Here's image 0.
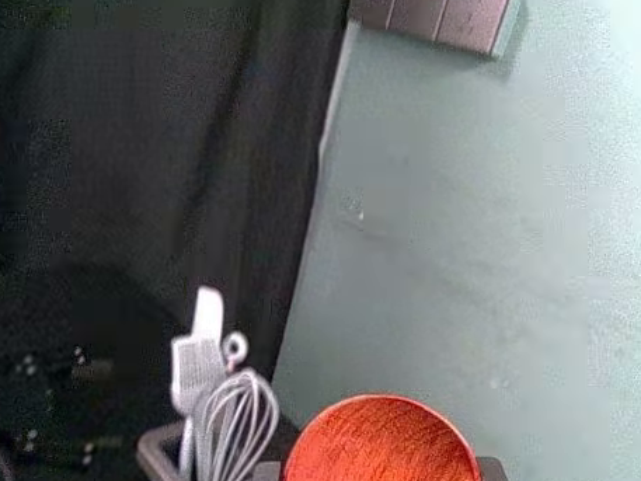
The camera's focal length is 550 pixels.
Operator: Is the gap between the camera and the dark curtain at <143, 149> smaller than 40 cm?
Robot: No.
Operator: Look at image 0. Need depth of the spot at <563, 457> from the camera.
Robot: ~75 cm.
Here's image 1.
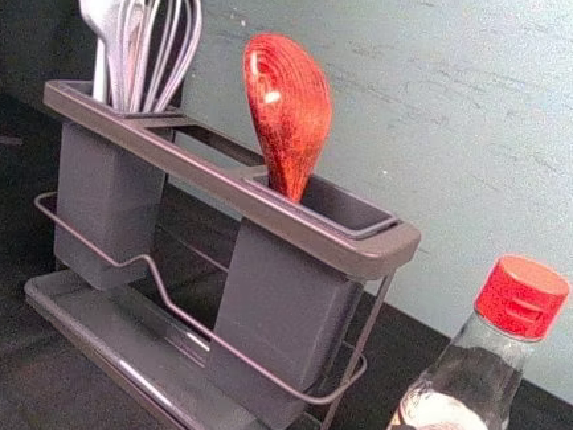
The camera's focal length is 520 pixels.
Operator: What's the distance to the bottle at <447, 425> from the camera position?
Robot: ~22 cm.
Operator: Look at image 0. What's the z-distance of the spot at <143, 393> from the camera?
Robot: ~66 cm.
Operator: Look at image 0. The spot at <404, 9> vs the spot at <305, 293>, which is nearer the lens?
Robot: The spot at <404, 9>.
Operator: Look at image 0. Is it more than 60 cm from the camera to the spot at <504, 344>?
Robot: Yes.
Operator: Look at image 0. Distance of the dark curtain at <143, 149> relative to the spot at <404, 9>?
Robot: ~44 cm.
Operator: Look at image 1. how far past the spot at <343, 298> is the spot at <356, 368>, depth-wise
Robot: ~17 cm.
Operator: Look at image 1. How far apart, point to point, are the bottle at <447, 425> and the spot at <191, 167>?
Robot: ~17 cm.
